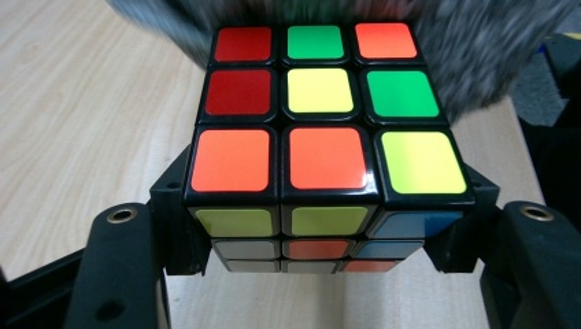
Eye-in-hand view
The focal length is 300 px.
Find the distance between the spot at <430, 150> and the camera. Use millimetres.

69mm

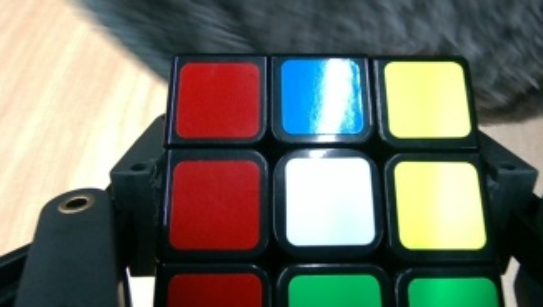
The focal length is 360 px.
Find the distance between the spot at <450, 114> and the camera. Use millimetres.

73mm

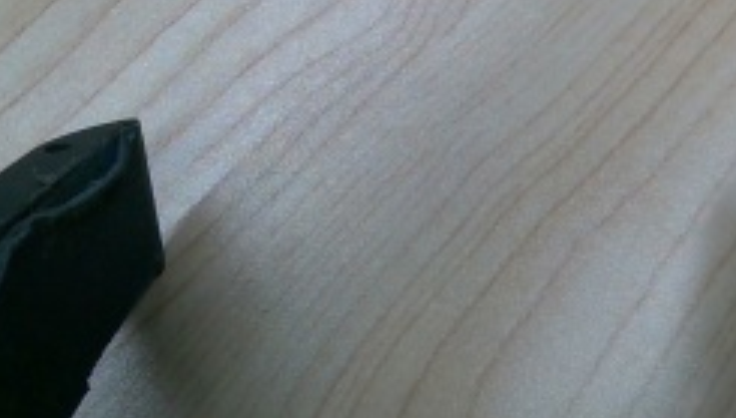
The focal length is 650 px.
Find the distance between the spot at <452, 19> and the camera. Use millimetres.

107mm

